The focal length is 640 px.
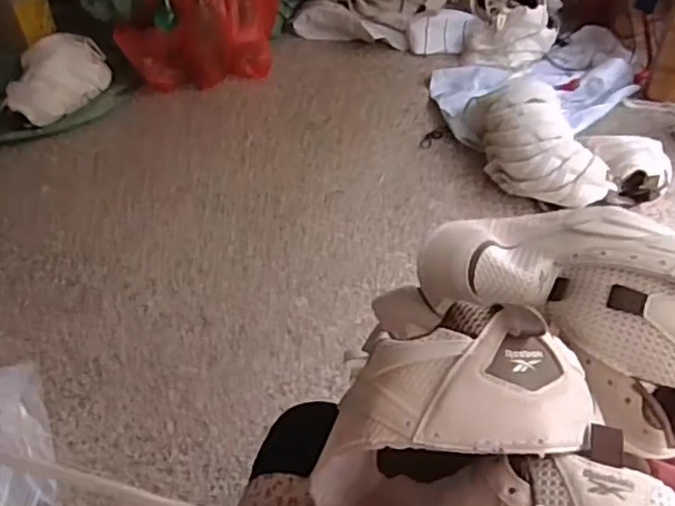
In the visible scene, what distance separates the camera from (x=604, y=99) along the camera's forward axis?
1523mm

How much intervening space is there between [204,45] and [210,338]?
88.5 cm

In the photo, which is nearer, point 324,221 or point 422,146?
point 324,221

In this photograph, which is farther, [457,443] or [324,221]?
[324,221]

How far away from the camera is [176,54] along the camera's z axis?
163.3cm

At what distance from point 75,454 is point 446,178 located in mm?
880

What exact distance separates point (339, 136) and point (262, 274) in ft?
1.517

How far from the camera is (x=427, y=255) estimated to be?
41.2cm

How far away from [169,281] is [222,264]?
4.06 inches

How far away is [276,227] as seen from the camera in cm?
127.5

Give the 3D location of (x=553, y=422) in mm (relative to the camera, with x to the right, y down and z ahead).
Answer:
(106, 84, 317)

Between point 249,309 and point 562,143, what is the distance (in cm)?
65.4

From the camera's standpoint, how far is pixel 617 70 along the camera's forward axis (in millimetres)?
1531

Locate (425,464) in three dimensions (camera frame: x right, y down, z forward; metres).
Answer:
(0.056, 0.135, 0.408)

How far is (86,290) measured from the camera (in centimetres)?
115.2

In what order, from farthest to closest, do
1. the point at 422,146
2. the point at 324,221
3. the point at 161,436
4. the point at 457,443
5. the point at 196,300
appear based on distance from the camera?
the point at 422,146 > the point at 324,221 > the point at 196,300 > the point at 161,436 > the point at 457,443

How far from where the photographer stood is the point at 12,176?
55.05 inches

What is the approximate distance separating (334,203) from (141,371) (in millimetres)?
520

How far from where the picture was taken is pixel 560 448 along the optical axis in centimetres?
31.9

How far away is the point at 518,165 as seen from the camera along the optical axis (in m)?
1.235

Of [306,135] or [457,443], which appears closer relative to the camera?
[457,443]

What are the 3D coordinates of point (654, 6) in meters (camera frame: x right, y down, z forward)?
(0.741, -0.579, 1.536)

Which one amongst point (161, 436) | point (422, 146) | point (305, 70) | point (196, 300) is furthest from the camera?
point (305, 70)
